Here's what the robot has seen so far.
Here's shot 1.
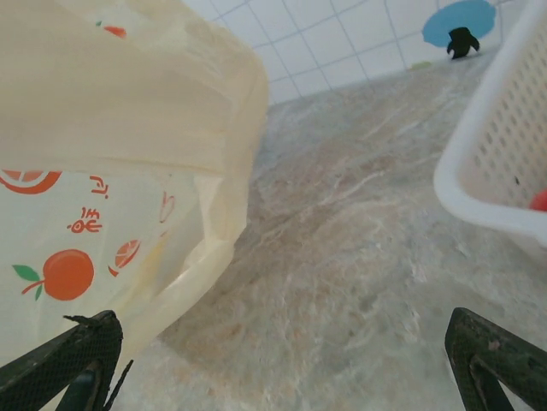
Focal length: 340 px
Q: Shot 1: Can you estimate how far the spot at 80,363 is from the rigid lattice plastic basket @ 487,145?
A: Around 0.241 m.
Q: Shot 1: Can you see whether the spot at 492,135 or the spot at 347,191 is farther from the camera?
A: The spot at 347,191.
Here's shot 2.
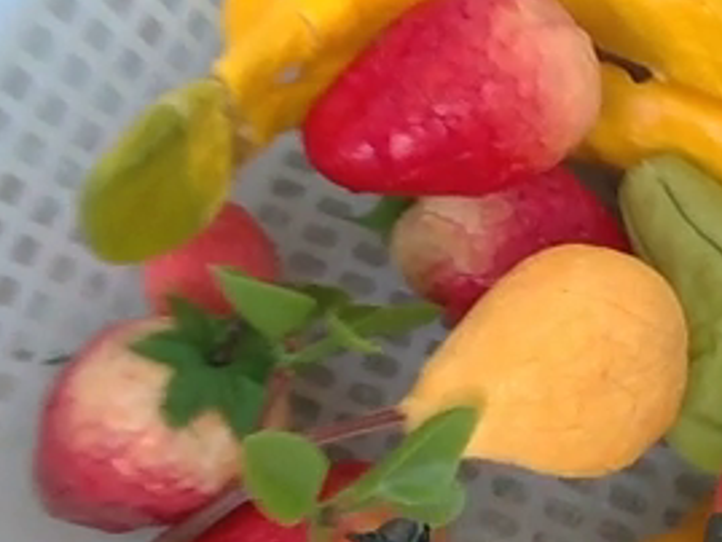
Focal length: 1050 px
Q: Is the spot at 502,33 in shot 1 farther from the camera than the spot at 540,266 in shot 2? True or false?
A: True.
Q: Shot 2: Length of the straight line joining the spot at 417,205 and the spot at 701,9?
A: Around 0.088 m.
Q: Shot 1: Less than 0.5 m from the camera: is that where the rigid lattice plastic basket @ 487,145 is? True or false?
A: True.
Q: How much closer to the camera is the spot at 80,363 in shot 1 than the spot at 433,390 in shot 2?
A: 0.156 m.
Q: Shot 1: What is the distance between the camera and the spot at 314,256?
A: Around 0.363 m.
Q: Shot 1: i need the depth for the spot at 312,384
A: Around 0.273 m.
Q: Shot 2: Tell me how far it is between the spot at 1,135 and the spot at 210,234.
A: Around 0.053 m.
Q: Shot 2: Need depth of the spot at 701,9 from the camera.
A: Around 0.247 m.
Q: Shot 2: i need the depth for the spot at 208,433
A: Around 0.252 m.
